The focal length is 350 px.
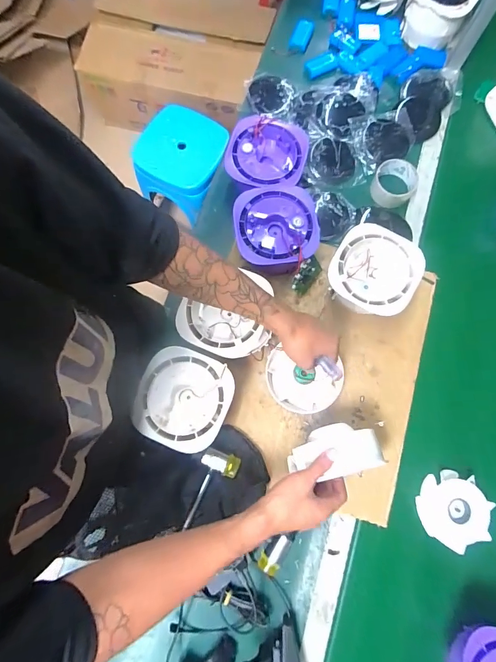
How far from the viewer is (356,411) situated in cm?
61.9

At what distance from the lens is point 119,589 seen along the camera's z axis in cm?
35.9

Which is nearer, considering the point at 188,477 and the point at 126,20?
the point at 188,477

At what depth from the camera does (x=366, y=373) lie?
24.93 inches

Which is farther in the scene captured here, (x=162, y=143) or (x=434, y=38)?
(x=162, y=143)

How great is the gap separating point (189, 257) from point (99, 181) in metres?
0.116

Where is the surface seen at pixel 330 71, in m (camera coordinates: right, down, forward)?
(0.189, -0.586, 0.749)

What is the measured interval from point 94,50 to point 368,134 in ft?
4.101

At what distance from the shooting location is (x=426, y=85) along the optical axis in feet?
2.428

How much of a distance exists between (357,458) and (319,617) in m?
0.292

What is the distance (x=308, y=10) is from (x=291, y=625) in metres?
1.231

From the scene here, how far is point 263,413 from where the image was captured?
0.628 metres

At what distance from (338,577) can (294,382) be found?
316mm

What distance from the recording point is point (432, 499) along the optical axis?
1.889 feet

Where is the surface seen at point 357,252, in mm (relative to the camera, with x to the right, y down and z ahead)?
(189, -136, 581)

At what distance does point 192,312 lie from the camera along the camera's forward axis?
1.888 ft

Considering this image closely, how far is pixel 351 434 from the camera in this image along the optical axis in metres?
0.490

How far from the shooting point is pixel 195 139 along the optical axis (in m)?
1.082

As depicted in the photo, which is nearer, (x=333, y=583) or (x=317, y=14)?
(x=333, y=583)

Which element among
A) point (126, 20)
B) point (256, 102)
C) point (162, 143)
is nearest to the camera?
point (256, 102)

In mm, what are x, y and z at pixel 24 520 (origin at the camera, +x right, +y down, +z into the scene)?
(-171, 144, 293)

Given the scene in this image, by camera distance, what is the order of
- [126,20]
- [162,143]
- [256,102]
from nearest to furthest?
1. [256,102]
2. [162,143]
3. [126,20]

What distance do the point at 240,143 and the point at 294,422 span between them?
1.665ft
